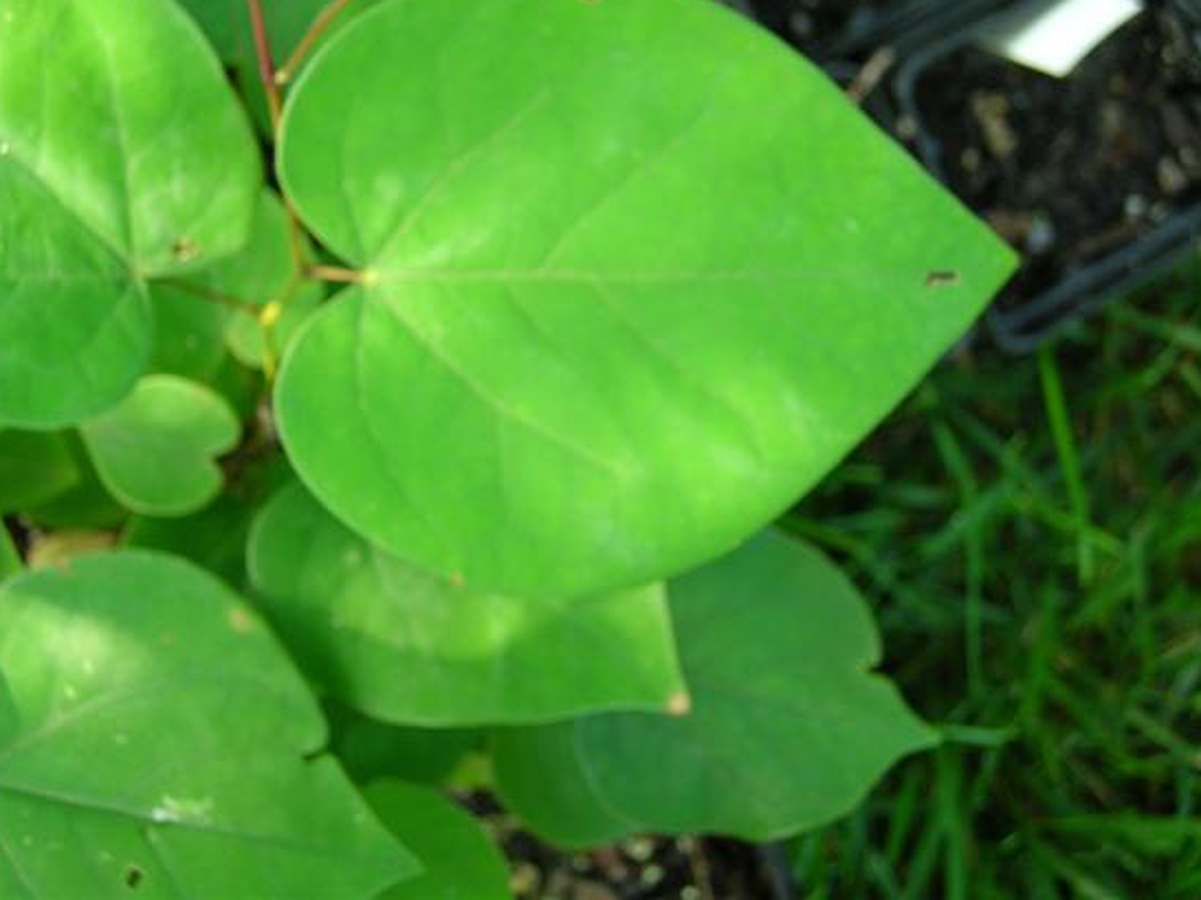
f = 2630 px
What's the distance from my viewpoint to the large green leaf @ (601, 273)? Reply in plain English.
Approximately 43.2cm.

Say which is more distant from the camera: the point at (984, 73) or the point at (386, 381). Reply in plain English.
Probably the point at (984, 73).

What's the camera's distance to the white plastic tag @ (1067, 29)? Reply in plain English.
It's 59.2cm away.

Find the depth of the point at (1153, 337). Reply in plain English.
Close to 65.6cm.

